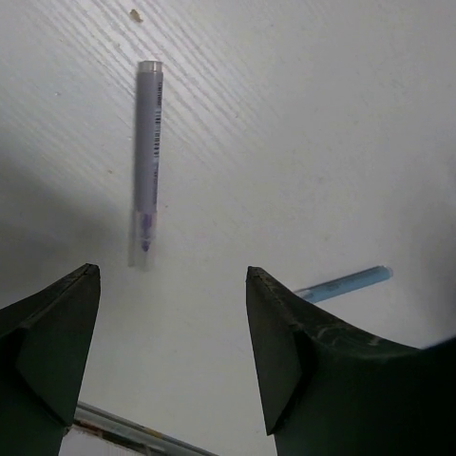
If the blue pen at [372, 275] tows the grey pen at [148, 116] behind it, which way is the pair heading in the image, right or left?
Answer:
right
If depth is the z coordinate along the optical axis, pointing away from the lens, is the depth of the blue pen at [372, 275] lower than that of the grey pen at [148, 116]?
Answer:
no
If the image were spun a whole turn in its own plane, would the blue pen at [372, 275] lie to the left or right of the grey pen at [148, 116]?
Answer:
right
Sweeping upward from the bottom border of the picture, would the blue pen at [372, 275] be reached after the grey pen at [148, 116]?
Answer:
no
